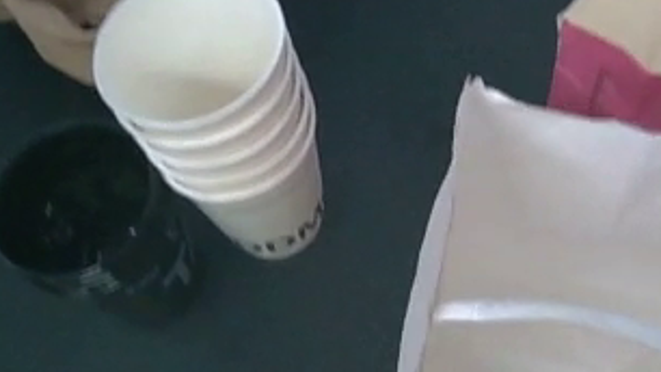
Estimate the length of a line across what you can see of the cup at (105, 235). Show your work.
Actual span: about 13.1 cm
Opposite edges: (21, 151), (181, 312)
Apparent span = sqrt((181 - 21)^2 + (312 - 151)^2) = 227 px
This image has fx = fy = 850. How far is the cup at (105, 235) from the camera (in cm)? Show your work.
Distance from the camera = focal length * actual span / apparent span = 850 * 13.1 / 227 = 49.1 cm
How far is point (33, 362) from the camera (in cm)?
51.2
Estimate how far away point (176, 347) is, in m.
0.51
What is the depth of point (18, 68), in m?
0.61
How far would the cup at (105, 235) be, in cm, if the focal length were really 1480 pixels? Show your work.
Distance from the camera = focal length * actual span / apparent span = 1480 * 13.1 / 227 = 85.4 cm
